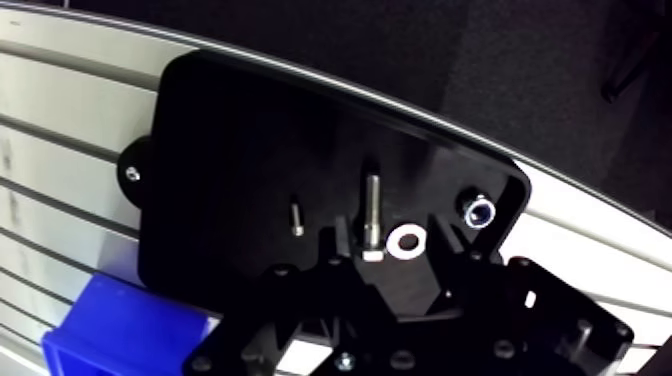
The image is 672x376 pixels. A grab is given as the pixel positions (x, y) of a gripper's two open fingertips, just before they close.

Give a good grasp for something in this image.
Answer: [[338, 219], [403, 208]]

